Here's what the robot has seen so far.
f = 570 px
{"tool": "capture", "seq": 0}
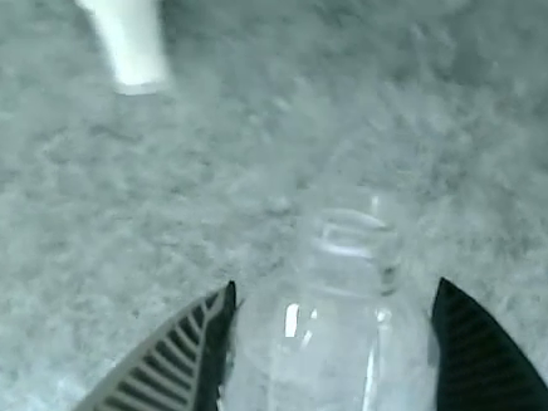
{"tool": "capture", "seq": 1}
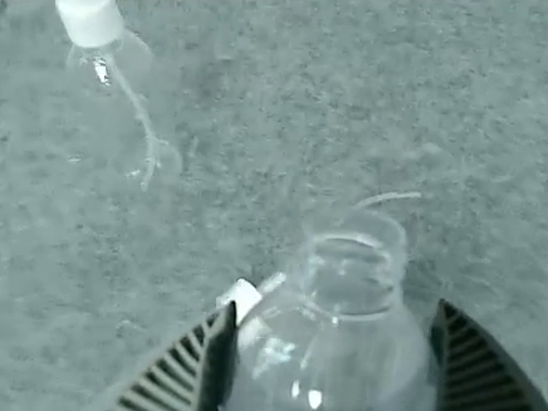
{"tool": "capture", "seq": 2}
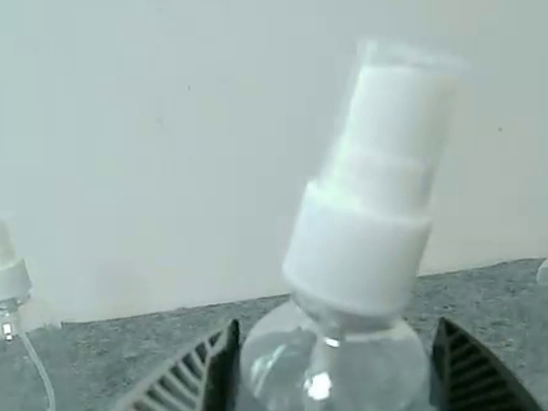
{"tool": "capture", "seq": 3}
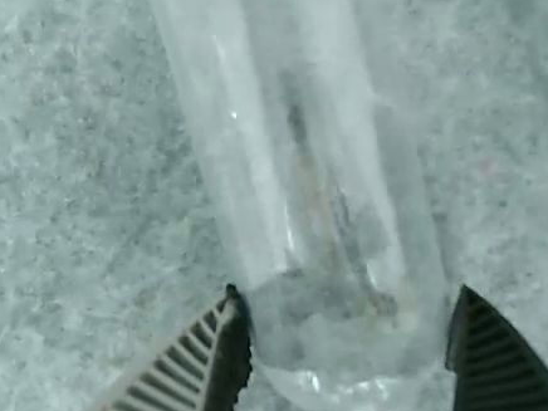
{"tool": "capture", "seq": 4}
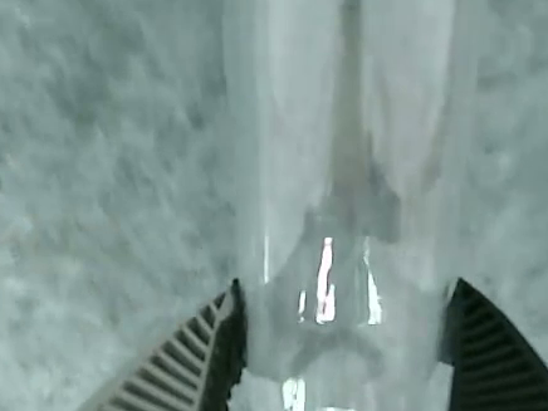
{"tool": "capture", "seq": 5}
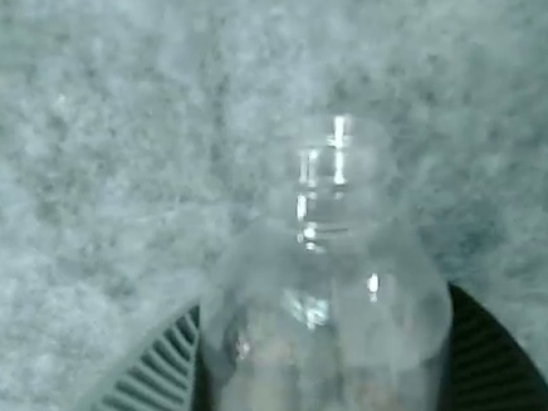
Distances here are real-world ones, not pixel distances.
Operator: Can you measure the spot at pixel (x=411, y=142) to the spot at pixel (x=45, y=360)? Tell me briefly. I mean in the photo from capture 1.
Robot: 21.9 cm
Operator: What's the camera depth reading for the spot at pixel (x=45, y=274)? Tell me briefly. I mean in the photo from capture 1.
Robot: Looks like 28.4 cm.
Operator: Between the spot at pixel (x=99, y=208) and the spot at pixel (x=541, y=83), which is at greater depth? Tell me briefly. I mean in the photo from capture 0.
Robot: The spot at pixel (x=99, y=208) sits farther back.
